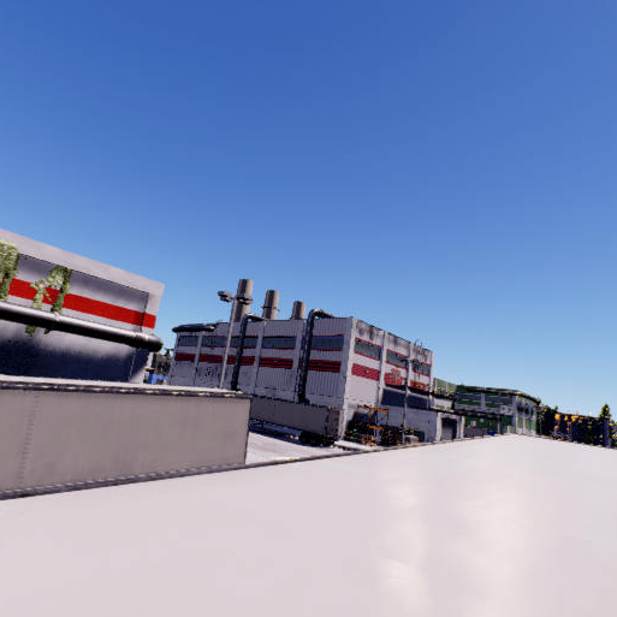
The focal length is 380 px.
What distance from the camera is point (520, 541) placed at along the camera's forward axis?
7.34ft

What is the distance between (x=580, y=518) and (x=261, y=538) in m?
2.42

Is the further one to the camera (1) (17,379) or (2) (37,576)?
(1) (17,379)

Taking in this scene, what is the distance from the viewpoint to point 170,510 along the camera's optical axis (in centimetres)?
205

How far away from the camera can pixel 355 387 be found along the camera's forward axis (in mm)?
48576

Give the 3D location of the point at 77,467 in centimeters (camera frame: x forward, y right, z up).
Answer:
(1035, -655, -453)

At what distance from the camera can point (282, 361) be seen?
179 ft

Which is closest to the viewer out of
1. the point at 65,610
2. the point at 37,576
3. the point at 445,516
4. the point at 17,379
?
the point at 65,610

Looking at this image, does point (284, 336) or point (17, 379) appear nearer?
point (17, 379)

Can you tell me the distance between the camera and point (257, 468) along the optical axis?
3.23 meters

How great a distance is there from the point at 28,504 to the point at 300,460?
2.30 m

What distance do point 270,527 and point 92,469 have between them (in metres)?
11.1

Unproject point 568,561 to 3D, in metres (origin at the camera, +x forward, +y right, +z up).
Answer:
(2.04, 1.33, -1.31)

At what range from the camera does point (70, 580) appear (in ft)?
4.24

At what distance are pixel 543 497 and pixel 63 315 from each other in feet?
81.2

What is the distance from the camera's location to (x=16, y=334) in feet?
68.7

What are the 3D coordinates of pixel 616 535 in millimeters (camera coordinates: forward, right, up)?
(2559, 1958, -1465)

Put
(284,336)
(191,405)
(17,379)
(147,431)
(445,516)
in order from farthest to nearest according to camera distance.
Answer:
(284,336) → (191,405) → (147,431) → (17,379) → (445,516)

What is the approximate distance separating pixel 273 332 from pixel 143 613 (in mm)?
56392

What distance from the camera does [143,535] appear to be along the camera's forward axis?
1710mm

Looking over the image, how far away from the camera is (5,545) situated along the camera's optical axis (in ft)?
4.81

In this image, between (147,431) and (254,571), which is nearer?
(254,571)

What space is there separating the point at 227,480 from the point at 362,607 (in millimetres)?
1619
